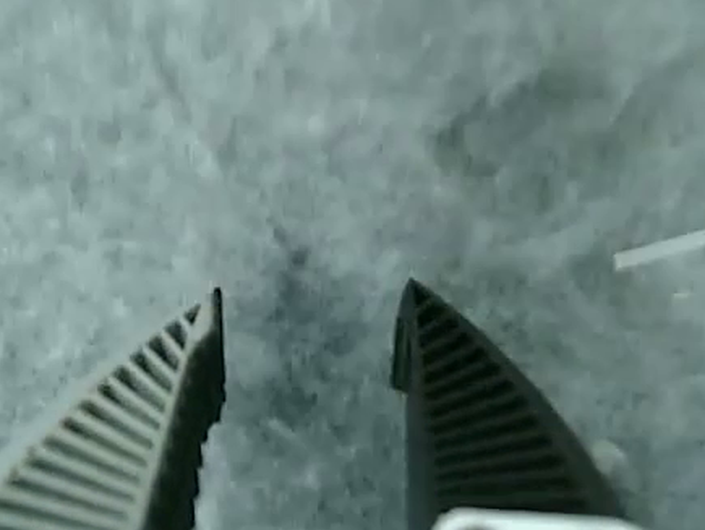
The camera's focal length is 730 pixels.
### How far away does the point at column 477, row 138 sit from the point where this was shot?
It's roughly 0.157 metres from the lens.

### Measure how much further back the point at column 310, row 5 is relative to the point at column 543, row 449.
My estimate is 0.069 metres.

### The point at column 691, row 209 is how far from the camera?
The point at column 691, row 209 sits about 0.156 metres away.

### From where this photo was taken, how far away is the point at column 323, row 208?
I'd estimate 0.153 metres.

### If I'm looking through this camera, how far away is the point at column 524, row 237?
Estimated at 0.153 metres.

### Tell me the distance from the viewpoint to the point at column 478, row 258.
0.152 metres.

